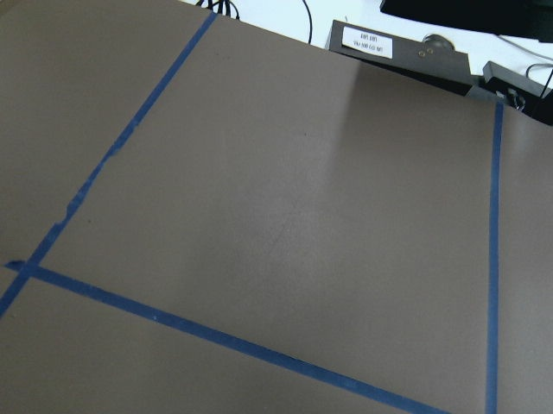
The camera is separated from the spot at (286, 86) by 19 inches.
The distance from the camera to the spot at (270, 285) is 14 inches.
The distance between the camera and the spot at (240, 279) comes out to 14 inches.
